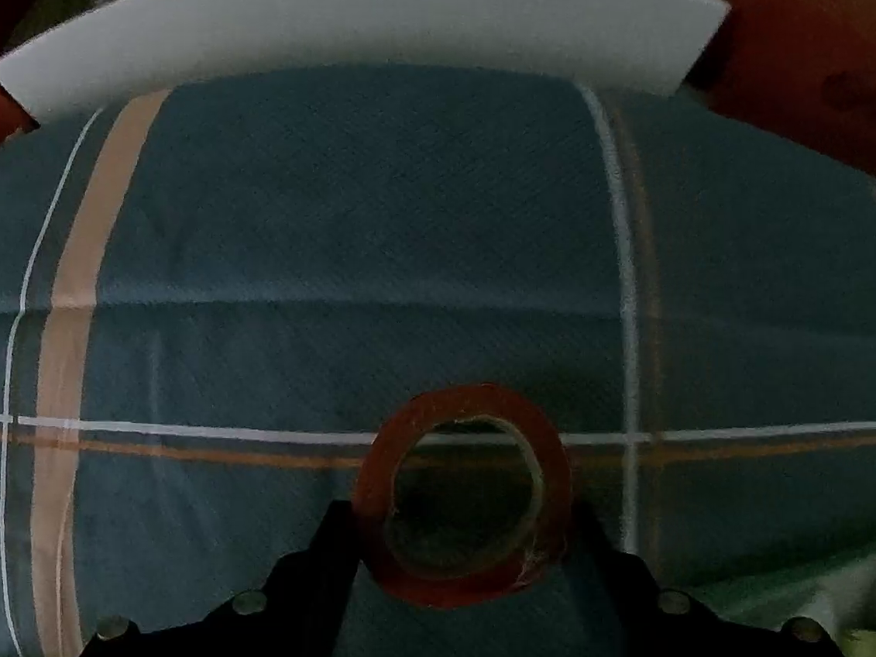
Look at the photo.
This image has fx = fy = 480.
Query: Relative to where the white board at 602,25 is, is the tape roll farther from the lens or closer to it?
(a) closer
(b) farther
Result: (a) closer
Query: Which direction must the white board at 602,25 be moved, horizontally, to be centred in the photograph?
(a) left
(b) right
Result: (a) left
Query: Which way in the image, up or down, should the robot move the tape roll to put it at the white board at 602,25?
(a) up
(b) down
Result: (a) up
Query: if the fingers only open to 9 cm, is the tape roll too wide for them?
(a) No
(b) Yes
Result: (a) No
